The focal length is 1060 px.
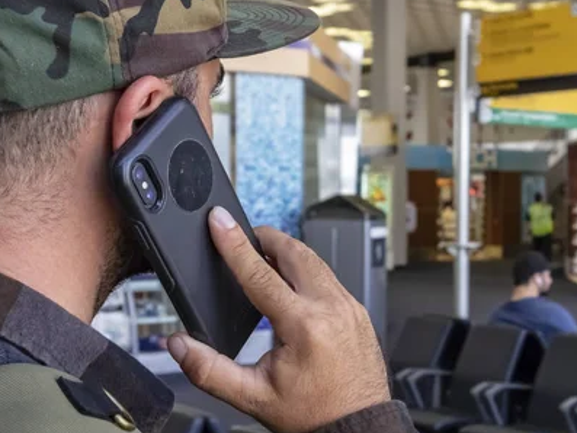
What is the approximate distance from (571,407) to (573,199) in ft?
55.9

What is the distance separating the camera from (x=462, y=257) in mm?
6830

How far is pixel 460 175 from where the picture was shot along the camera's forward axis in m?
6.76

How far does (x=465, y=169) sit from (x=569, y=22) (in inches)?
75.4

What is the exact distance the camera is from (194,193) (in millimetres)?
836

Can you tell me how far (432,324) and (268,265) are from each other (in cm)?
520

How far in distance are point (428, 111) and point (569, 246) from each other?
29.9 feet

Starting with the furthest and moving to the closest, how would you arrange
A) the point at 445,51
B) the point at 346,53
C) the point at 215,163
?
the point at 445,51, the point at 346,53, the point at 215,163

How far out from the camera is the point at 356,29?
84.9ft

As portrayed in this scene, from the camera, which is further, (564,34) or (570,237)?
(570,237)

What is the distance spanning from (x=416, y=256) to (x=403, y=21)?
8097 mm

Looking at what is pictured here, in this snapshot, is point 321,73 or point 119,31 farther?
point 321,73

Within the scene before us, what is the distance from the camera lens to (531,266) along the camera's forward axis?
19.6 feet

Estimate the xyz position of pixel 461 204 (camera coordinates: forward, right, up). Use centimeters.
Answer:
(666, 109, 8)

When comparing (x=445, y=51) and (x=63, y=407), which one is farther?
(x=445, y=51)

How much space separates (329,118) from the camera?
12.8m

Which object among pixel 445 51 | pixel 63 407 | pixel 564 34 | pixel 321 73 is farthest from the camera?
pixel 445 51

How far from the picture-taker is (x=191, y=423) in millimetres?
3262

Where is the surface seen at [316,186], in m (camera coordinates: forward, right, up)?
(12.43, 0.32, 0.35)

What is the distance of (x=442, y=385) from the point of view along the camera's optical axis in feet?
18.9

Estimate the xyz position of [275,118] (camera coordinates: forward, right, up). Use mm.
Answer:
(8472, -103, 781)

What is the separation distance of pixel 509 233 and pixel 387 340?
19510 millimetres

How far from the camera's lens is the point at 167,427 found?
11.0ft
